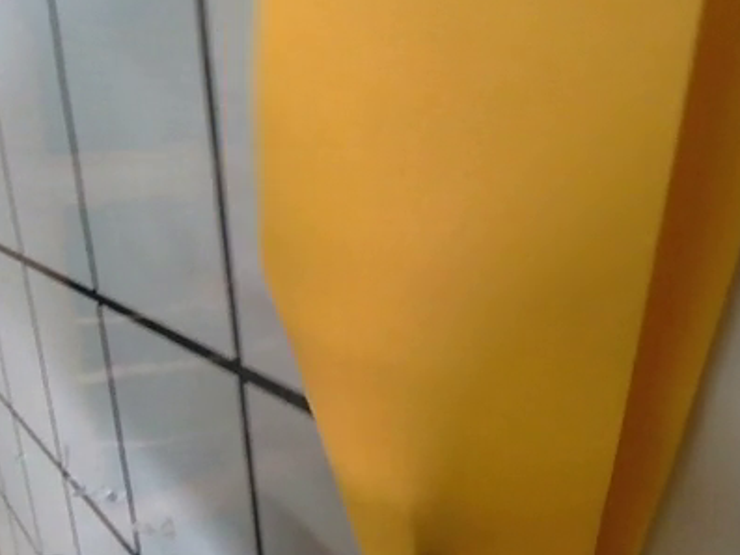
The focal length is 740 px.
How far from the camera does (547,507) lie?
0.259 ft

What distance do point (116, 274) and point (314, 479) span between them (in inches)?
4.25

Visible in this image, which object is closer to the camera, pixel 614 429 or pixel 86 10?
pixel 614 429

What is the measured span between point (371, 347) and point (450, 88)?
0.032m

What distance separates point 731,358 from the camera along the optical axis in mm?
71

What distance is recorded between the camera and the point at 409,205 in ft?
0.280

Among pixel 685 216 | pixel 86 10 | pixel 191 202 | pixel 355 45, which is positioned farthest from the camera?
pixel 86 10

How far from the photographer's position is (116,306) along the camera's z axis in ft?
0.752

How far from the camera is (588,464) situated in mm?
75

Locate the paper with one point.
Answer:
(481, 216)

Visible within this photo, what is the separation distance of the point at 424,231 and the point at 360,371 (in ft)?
0.069

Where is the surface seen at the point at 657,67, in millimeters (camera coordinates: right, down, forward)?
(25, -18, 64)

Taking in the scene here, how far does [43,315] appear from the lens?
313 mm

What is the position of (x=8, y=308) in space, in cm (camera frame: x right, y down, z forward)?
(-17.8, 1.6, 37.0)

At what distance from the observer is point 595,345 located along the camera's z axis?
7.2 cm

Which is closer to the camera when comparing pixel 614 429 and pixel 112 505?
pixel 614 429

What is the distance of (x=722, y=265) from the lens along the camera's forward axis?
0.064m
